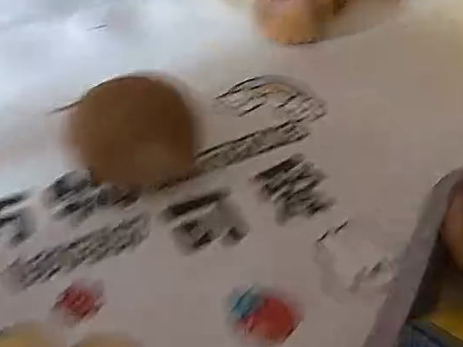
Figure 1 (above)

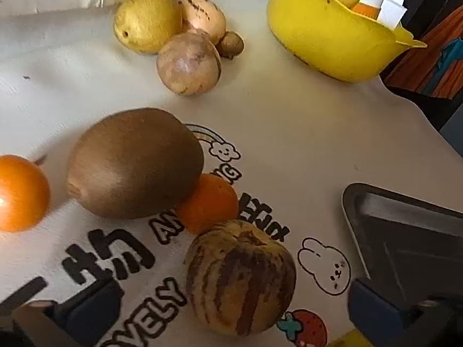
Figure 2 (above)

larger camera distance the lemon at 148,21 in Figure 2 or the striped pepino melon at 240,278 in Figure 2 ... the lemon
